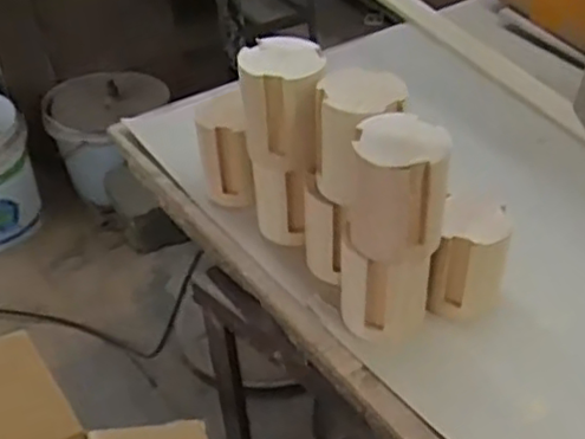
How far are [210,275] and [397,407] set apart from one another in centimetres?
27.3

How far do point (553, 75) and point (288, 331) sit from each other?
1.854ft

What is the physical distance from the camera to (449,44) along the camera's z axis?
104.3 cm

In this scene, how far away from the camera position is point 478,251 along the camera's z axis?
65.0 centimetres

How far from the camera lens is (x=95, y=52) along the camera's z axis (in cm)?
191.6

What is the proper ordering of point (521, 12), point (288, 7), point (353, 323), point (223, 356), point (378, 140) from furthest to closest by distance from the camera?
point (288, 7) > point (521, 12) > point (223, 356) > point (353, 323) > point (378, 140)

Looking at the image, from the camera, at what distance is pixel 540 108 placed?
3.122ft

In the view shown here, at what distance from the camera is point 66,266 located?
1.779m

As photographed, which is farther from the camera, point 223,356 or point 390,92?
point 223,356

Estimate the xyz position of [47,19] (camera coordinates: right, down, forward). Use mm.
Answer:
(-545, -448, 1822)

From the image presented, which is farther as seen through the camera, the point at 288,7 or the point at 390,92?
the point at 288,7

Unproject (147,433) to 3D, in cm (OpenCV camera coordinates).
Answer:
(-14.6, 21.8, 78.4)

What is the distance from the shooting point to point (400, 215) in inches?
23.29

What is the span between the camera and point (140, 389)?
1.484 metres

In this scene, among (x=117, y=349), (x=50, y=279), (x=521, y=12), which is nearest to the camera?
(x=521, y=12)

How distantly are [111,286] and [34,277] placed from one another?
0.185 meters

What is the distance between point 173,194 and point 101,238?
1000 millimetres

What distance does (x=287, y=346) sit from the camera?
0.749m

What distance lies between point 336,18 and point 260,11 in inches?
9.32

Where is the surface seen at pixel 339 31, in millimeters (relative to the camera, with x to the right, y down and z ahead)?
(139, -539, 2207)

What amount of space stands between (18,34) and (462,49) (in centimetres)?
116.5

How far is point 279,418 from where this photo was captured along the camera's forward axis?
1377 millimetres

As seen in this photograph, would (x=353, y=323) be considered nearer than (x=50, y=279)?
Yes
